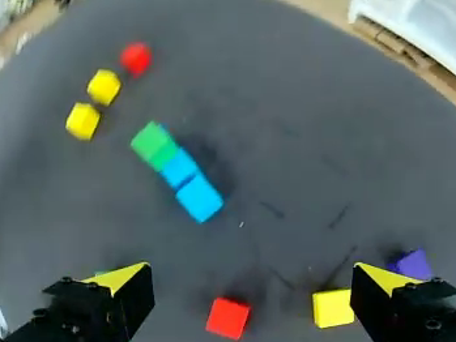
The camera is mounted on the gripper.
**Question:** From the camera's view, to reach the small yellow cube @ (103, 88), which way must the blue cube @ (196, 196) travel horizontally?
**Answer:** left

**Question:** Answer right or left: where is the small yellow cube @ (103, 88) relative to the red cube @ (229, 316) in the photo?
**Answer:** left

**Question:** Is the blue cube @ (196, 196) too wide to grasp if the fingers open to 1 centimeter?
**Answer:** Yep.

